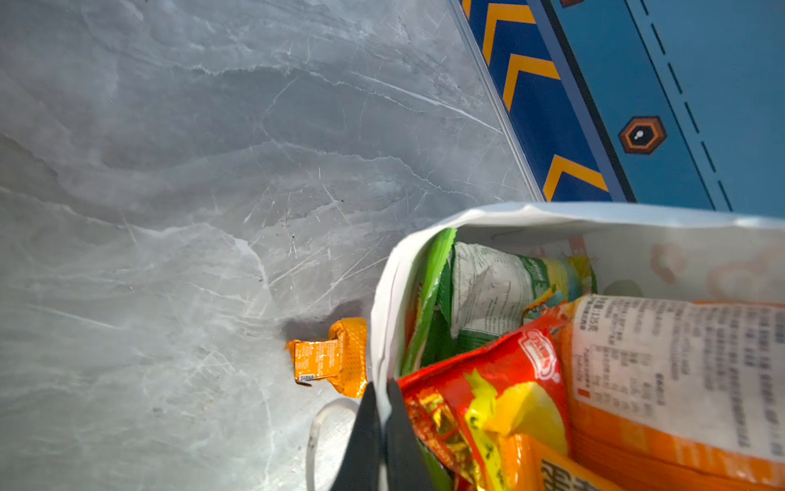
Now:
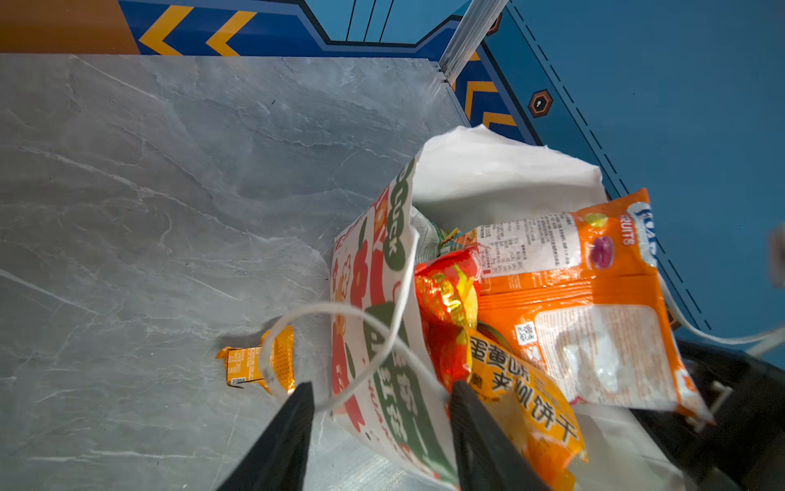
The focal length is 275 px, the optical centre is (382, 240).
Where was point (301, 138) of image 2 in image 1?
[202, 60]
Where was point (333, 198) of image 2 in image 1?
[262, 156]
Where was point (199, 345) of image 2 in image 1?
[67, 403]
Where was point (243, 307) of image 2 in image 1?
[132, 339]
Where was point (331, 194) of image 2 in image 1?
[259, 150]
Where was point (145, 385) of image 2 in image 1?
out of view
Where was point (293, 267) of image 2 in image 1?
[207, 269]
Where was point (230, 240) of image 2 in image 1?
[98, 240]
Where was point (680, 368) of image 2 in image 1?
moved
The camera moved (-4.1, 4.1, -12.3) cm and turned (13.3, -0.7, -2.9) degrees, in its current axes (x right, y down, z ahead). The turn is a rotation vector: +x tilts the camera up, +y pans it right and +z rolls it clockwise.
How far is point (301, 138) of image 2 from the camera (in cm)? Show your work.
Same point in image 1: (202, 60)
Lens distortion: small, but non-square pixels can throw off triangulation
Depth ~ 43.4 cm
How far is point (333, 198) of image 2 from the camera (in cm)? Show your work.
Same point in image 1: (262, 156)
Lens distortion: small
Without the rotation = (262, 156) rotated by (-13.3, 0.7, 2.9) degrees = (274, 217)
Parallax in x = 274 - 333 = -59 px
Pixels from centre = 274 - 382 = -108 px
Depth = (focal length * move right - pixels from centre * move ahead) / parallax = (275 * (-4.1) - (-108) * (-12.3)) / (-59) = (-1127.5 - 1328.4) / (-59) = -2455.9 / (-59) = 41.6 cm
